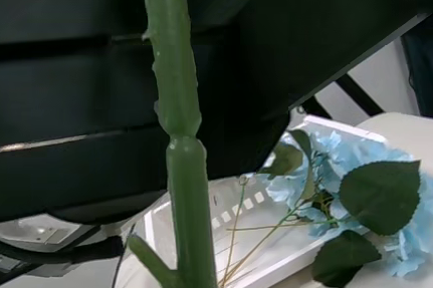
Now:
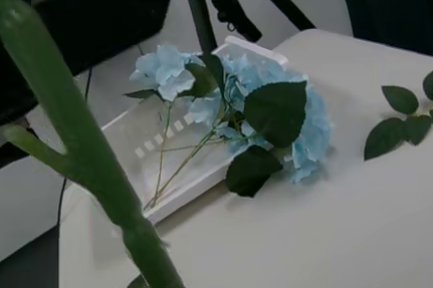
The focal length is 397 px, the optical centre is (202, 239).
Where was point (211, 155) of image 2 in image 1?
[287, 237]
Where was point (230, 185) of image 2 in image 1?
[316, 273]
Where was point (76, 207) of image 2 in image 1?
[132, 283]
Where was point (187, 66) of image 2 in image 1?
hidden
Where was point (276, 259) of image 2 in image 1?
out of view
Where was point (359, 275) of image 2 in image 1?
out of view
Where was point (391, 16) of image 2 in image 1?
out of view
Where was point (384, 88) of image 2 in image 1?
out of view
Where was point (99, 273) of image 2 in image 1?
out of view
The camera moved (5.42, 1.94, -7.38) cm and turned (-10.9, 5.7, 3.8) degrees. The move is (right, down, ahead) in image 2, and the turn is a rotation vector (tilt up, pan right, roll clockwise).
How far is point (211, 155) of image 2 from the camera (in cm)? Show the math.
In image 1: (287, 237)
Lens distortion: small
Corrected for the turn = (287, 237) rotated by (10.9, -5.7, -3.8) degrees = (245, 157)
Shift in x = 245 − 211 = 34 px
Pixels from centre = 245 − 202 = 43 px
Depth = (focal length × move right − pixels from centre × move ahead) / shift = (397 × 5.42 − 43 × (-7.38)) / 34 = (2151.74 − (-317.34)) / 34 = 2469.08 / 34 = 72.6 cm
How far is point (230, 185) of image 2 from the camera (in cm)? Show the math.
In image 1: (316, 273)
Lens distortion: small
Corrected for the turn = (316, 273) rotated by (10.9, -5.7, -3.8) degrees = (274, 191)
Shift in x = 274 − 230 = 44 px
Pixels from centre = 274 − 202 = 72 px
Depth = (focal length × move right − pixels from centre × move ahead) / shift = (397 × 5.42 − 72 × (-7.38)) / 44 = (2151.74 − (-531.36)) / 44 = 2683.1 / 44 = 61.0 cm
